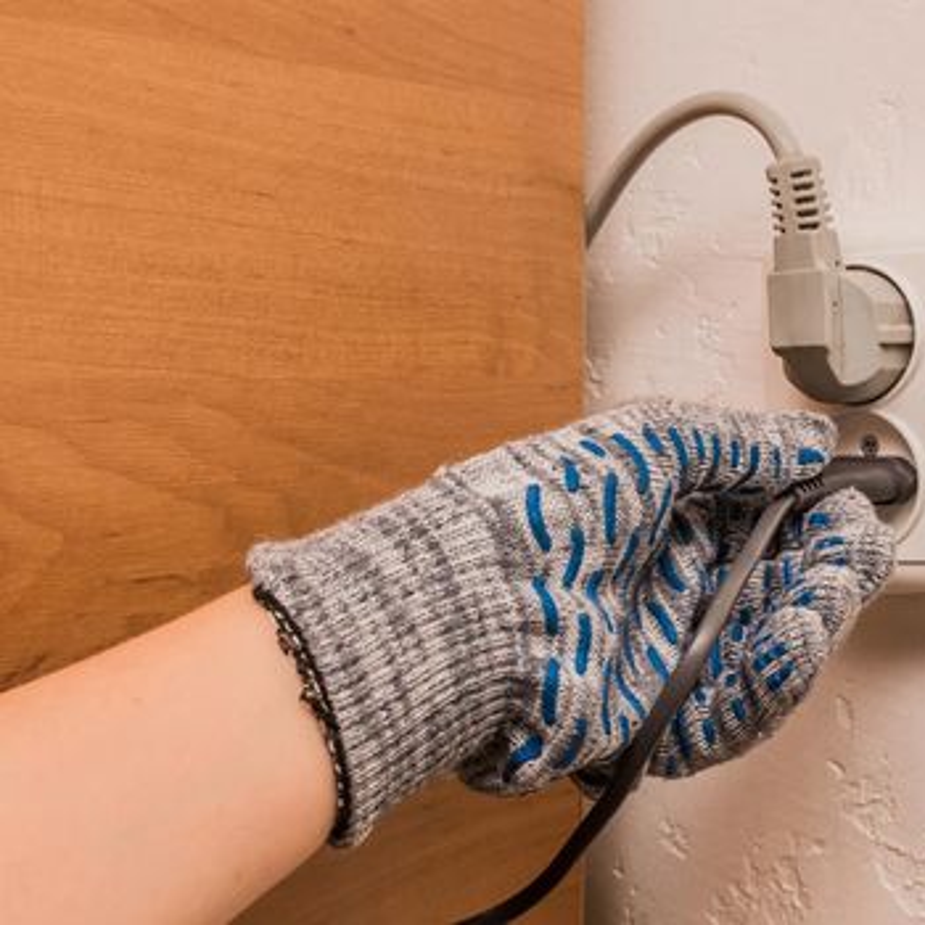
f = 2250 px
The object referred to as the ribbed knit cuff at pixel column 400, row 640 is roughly 0.087m long.
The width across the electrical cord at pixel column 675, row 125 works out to 0.008m.
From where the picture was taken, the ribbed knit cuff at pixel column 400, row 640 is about 0.564m away.
